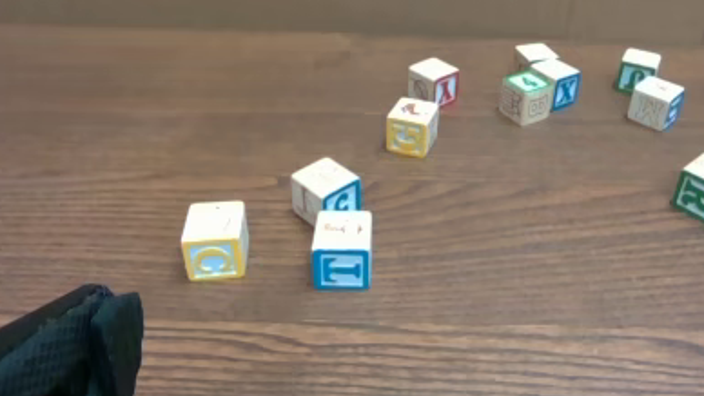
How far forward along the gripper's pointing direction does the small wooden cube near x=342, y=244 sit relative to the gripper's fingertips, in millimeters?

The small wooden cube near x=342, y=244 is 173 millimeters ahead.

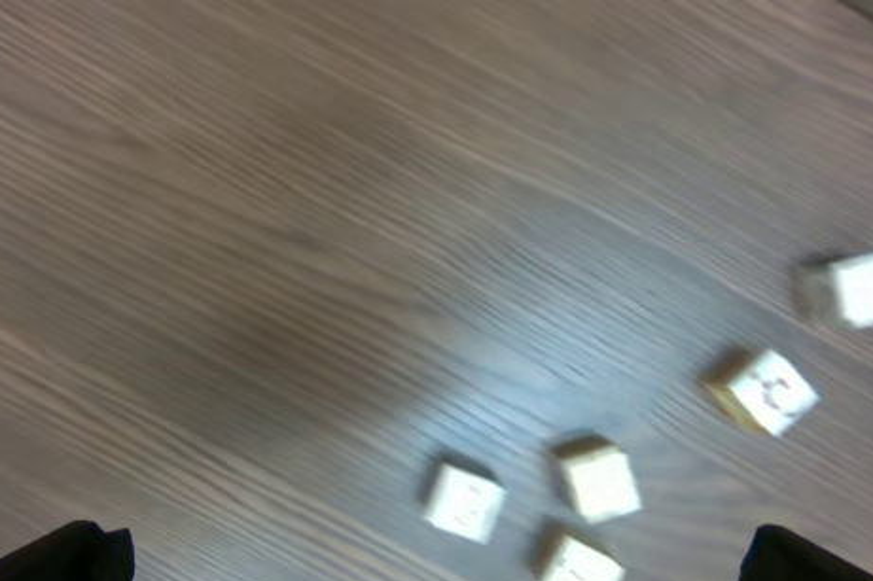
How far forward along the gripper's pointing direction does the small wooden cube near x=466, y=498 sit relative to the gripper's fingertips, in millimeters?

The small wooden cube near x=466, y=498 is 170 millimeters ahead.

